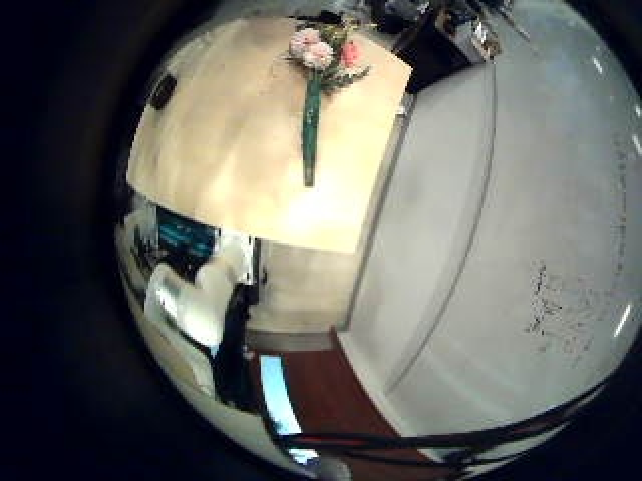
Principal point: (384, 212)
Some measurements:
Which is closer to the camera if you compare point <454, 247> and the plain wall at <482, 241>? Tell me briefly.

the plain wall at <482, 241>

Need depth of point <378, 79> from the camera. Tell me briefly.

Looks like 0.405 meters.

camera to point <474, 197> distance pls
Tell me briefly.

Roughly 0.642 meters from the viewpoint.

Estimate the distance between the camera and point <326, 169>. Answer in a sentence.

The depth is 0.392 meters.

